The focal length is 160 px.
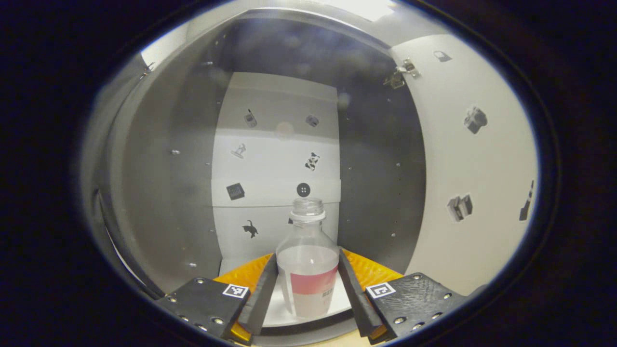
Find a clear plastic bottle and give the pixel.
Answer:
(308, 270)

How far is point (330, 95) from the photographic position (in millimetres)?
491

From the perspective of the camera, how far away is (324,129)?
1.571 ft

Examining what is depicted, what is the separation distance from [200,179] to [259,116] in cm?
26.2

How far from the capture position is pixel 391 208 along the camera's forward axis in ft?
0.977

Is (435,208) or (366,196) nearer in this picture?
(435,208)

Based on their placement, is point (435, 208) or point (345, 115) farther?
point (345, 115)

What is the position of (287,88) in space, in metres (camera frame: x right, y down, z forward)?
(-0.068, -0.328, 0.431)

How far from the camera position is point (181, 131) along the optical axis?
0.455 ft

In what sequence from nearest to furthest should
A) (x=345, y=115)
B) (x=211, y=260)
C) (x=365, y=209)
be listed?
(x=211, y=260) < (x=365, y=209) < (x=345, y=115)

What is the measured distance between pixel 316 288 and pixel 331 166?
41.5cm

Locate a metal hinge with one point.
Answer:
(403, 74)

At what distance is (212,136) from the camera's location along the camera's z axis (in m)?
0.316

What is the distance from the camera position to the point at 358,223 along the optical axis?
1.316 feet

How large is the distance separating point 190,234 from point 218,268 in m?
0.193

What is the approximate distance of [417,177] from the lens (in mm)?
239

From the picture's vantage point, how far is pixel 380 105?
0.315 m

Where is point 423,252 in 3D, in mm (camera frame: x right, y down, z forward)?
(222, 165, 197)

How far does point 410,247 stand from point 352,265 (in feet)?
0.742

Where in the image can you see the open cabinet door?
(472,168)
